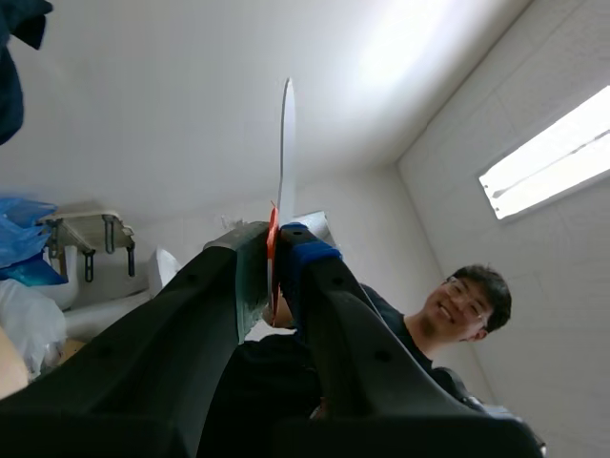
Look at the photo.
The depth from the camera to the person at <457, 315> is eighty-five centimetres.
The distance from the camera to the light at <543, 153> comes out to one hundred sixty-four centimetres.
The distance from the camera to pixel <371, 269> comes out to two hundred fifty-four centimetres.
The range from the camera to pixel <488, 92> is one hundred eighty-one centimetres.
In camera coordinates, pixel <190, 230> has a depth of two hundred forty-five centimetres.
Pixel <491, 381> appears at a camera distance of two hundred thirty-nine centimetres.
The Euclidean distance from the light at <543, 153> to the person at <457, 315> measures one hundred eighteen centimetres.
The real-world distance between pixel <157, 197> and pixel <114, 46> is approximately one hundred five centimetres.
